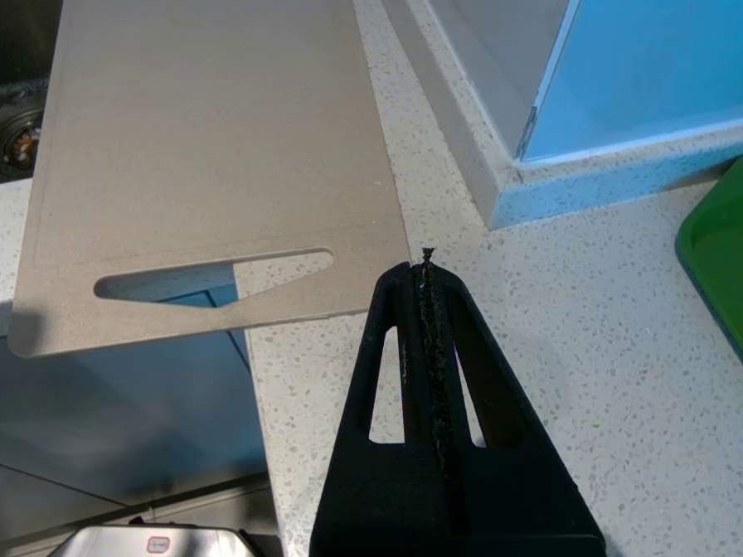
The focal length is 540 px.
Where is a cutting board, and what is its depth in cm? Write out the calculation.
Location: (212, 154)
Edges: (34, 178), (391, 178)
Size in pixels = 391 - 34 = 357 px
Real size ≈ 24.8 cm
Distance = focal length × real size / size in pixels = 540 × 24.8 / 357 = 37.5 cm
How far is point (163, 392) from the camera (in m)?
0.537
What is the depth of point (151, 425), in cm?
61.4
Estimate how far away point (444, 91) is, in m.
0.351
